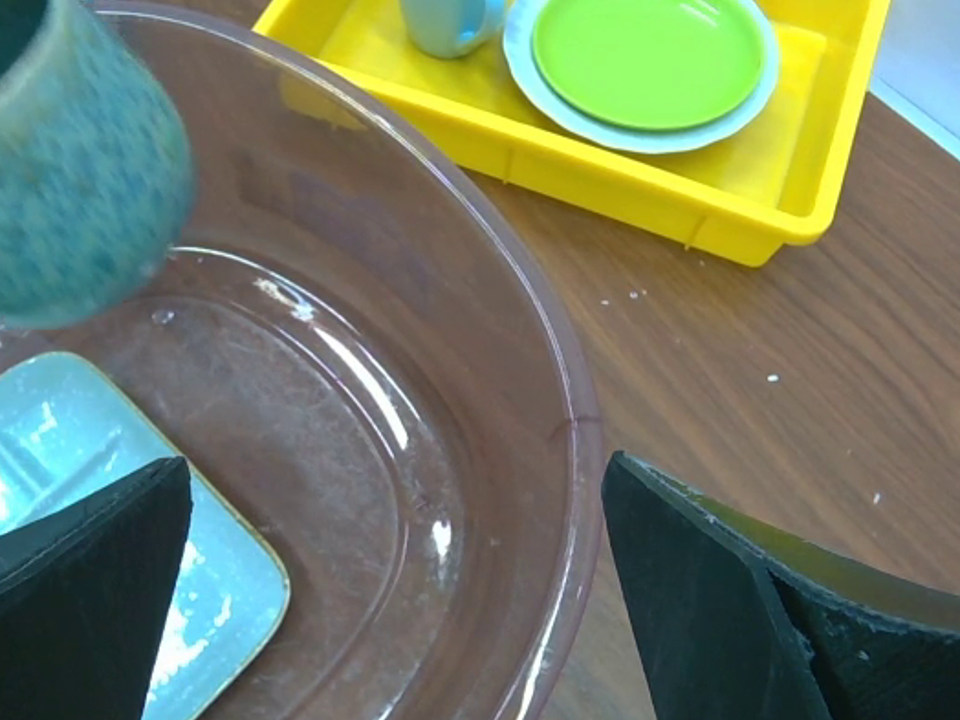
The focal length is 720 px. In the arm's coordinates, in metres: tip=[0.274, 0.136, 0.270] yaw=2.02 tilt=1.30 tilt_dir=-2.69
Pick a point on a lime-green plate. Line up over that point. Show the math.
Lime-green plate: at (649, 48)
Spot straight below the gripper: (408, 617)
Error right in the image ≈ 0.165 m
Error up in the image ≈ 0.360 m
Image right, in the arm's axes = (cos(yaw), sin(yaw)) = (cos(2.02), sin(2.02)) = (-0.434, 0.901)
Image up, in the arm's axes = (-sin(yaw), cos(yaw)) = (-0.901, -0.434)
Move = error right × image right + error up × image up = 0.165 × (-0.434, 0.901) + 0.360 × (-0.901, -0.434) = (-0.396, -0.008) m
Target = tip + move = (0.274, 0.136) + (-0.396, -0.008) = (-0.122, 0.128) m
Distance to move = √((-0.396)² + (-0.008)²) = 0.396 m
Lined up before the move (within 0.02 m)? 0.396 ≥ 0.02, so no
